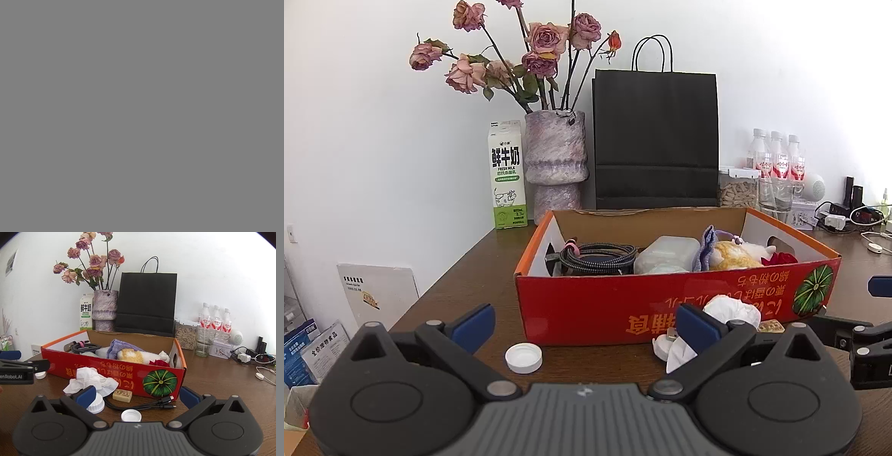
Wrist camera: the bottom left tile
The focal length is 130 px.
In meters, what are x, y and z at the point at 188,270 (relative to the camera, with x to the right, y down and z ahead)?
(0.252, -0.433, 0.500)

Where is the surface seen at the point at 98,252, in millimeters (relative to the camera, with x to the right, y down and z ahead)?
(-240, -622, 552)

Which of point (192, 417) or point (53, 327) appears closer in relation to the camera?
point (192, 417)

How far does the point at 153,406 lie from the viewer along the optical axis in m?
0.203

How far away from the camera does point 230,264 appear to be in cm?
41.7

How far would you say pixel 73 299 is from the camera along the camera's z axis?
694 millimetres

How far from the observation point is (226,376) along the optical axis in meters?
0.326

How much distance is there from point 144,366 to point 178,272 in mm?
569

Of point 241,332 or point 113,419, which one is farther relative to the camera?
point 241,332

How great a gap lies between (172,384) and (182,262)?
24.23 inches

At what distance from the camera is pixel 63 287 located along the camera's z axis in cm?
67.9

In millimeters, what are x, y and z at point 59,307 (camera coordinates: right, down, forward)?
(-556, -346, 737)

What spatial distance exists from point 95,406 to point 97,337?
323mm

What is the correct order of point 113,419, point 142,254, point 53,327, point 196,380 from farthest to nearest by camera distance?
point 53,327 > point 142,254 > point 196,380 > point 113,419

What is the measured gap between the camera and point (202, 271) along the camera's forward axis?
0.482 metres

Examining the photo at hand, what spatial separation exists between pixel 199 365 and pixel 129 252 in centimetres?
65.5

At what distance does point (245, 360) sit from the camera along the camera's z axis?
1.424 ft

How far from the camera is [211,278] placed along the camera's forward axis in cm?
48.3

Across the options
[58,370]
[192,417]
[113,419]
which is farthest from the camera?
[58,370]

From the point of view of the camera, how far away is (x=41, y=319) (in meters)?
0.811

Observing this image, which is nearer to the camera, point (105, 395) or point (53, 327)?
point (105, 395)

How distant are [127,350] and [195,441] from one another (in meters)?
0.257

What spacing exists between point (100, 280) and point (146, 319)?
0.918ft
